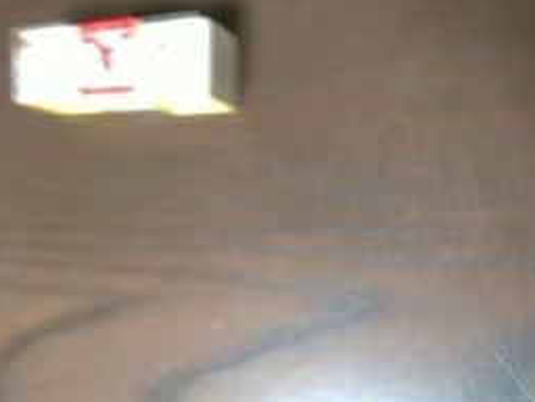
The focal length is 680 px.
What distance is the block at pixel 124,63 from the camera at? -> ~266 millimetres.
How far does the block at pixel 124,63 extend at its longest? -> ~95 millimetres.
Measure the width of the block at pixel 124,63 from the image. -> ~36 millimetres.
